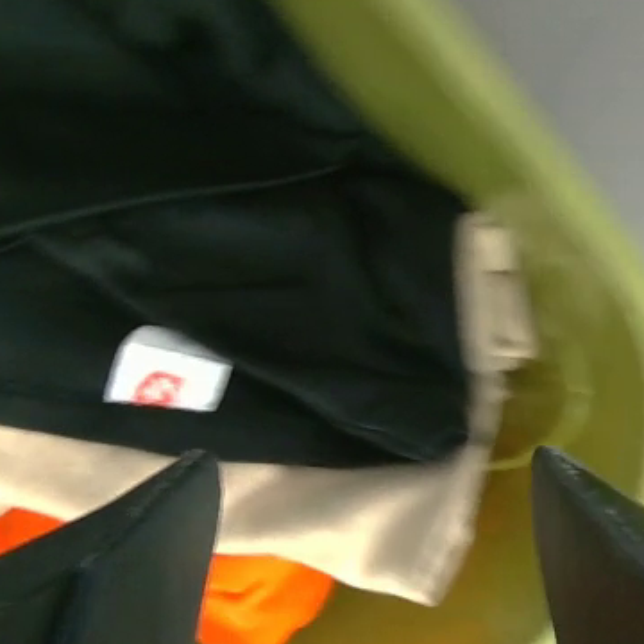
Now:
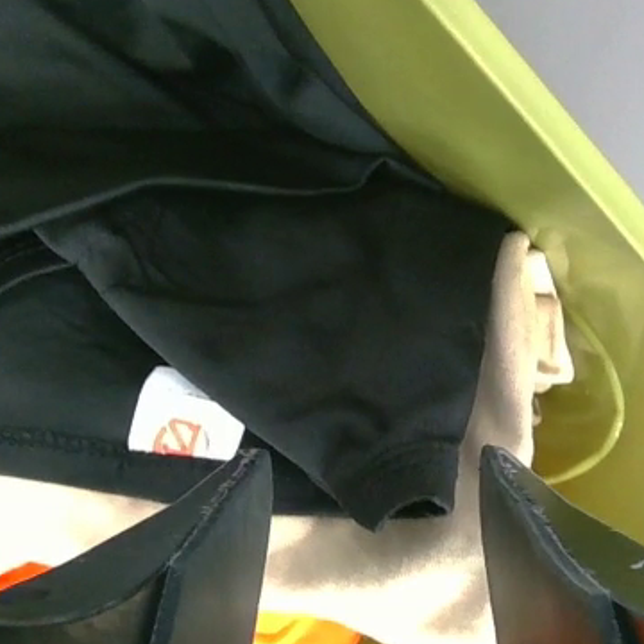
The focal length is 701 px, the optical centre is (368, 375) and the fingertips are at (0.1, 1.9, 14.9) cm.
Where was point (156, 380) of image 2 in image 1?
[139, 337]
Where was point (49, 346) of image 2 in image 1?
[35, 303]
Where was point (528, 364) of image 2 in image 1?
[489, 339]
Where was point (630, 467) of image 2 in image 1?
[596, 448]
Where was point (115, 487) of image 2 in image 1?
[96, 436]
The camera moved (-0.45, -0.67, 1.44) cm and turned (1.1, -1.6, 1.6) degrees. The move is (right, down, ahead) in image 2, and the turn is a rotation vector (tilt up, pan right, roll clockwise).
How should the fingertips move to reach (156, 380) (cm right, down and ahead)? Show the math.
Same point in image 1: (139, 337)
Lens distortion: small
With the camera's turn undone = (139, 337) rotated by (-1.1, 1.6, -1.6) degrees = (160, 357)
Disparity in y = 357 - 380 = -23 px
Pixels from centre = 357 - 375 = -18 px
Depth = (focal length × move down - pixels from centre × move ahead) / disparity = (701 × (-0.67) - (-18) × 1.44) / (-23) = (-469.67 - (-25.92)) / (-23) = -443.75 / (-23) = 19.3 cm
Right of the camera = (x - centre x) × depth / focal length = (156 - 368) × 19.3 / 701 = -5.8 cm
Down from the camera = (y - centre y) × depth / focal length = (380 - 375) × 19.3 / 701 = 0.1 cm
From the fingertips = (right, down, depth) - fingertips = (-5.8, 0.1, 19.3) - (0.1, 1.9, 14.9) = (-5.9, -1.8, 4.4) cm
Between the fingers? no
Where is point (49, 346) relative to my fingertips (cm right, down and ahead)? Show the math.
Same point in image 1: (35, 303)
Lens distortion: small
With the camera's turn undone = (35, 303) rotated by (-1.1, 1.6, -1.6) degrees = (58, 326)
Disparity in y = 326 - 346 = -20 px
Pixels from centre = 326 - 375 = -49 px
Depth = (focal length × move down - pixels from centre × move ahead) / disparity = (701 × (-0.67) - (-49) × 1.44) / (-20) = (-469.67 - (-70.56)) / (-20) = -399.11 / (-20) = 20.0 cm
Right of the camera = (x - centre x) × depth / focal length = (49 - 368) × 20.0 / 701 = -9.1 cm
Down from the camera = (y - centre y) × depth / focal length = (346 - 375) × 20.0 / 701 = -0.8 cm
From the fingertips = (right, down, depth) - fingertips = (-9.1, -0.8, 20.0) - (0.1, 1.9, 14.9) = (-9.2, -2.7, 5.1) cm
Between the fingers? no
